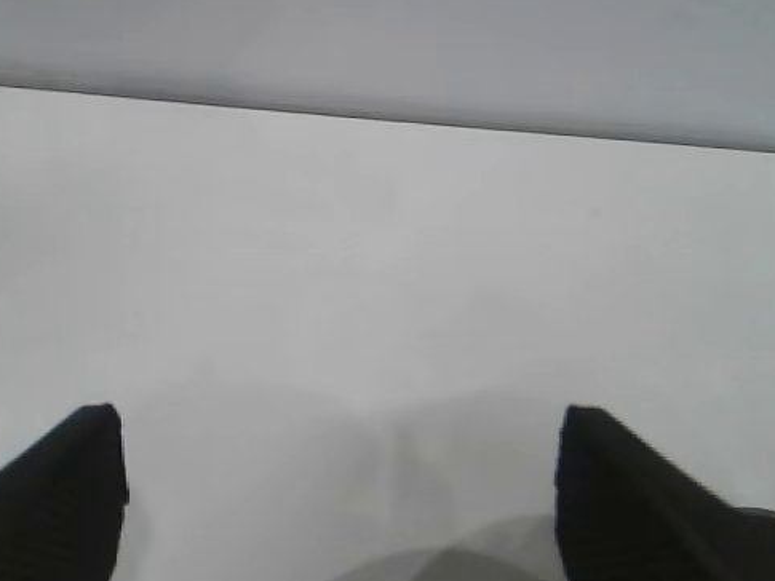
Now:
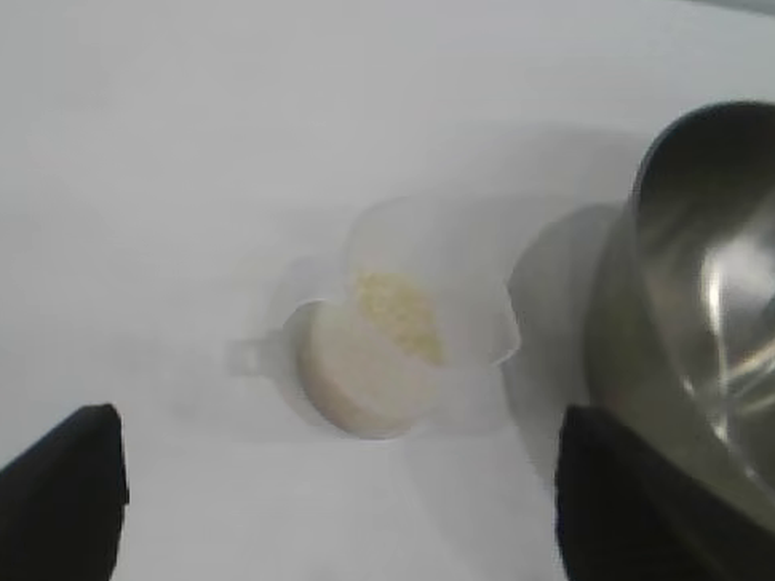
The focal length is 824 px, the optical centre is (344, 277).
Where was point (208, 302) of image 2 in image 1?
out of view
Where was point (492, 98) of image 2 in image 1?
[295, 310]
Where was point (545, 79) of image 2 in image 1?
[364, 250]
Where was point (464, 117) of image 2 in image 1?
[255, 365]
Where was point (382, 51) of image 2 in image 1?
[122, 259]
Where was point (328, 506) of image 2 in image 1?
out of view
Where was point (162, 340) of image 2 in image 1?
out of view
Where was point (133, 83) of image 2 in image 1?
out of view
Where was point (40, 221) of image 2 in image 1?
out of view
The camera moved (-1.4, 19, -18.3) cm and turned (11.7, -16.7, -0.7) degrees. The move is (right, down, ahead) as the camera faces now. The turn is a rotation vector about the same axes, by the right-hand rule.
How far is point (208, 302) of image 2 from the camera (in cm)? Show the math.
Same point in image 1: out of view, so can't triangulate
Depth by eye ≈ 34.9 cm
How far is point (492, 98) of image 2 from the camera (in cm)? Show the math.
Same point in image 1: (295, 310)
Lens distortion: small
Corrected for the turn = (295, 310) rotated by (-11.7, 16.7, 0.7) degrees = (540, 488)
Parallax in y = 488 - 98 = 390 px
Pixels from centre = 488 - 277 = 211 px
Depth = (focal length · move down - pixels from centre · move ahead) / parallax = (824 · 19 - 211 · (-18.3)) / 390 = (15656 - (-3861.3)) / 390 = 19517.3 / 390 = 50.0 cm
